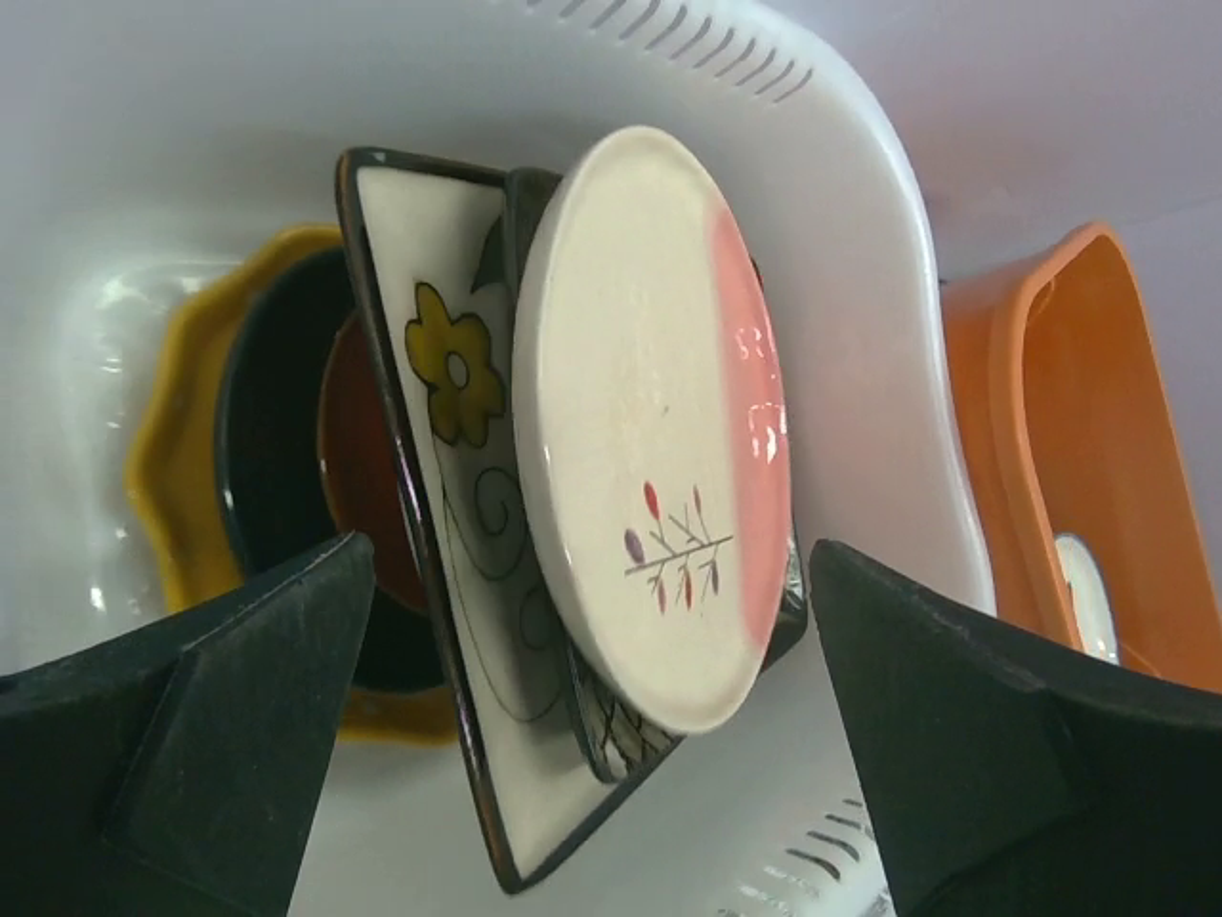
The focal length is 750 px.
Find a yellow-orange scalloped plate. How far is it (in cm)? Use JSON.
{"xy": [167, 472], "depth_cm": 22.5}
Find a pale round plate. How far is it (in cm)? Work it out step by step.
Position in the image: (646, 371)
Edge pixels: (617, 131), (684, 731)
Size in the image = √((684 - 617)² + (731 - 131)²) = 604 px
True size ≈ 19.0 cm
Depth = focal length × true size / size in the image = 750 × 19.0 / 604 = 23.6 cm
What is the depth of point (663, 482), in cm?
24.4
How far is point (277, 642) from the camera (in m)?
0.11
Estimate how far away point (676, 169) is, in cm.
26.9
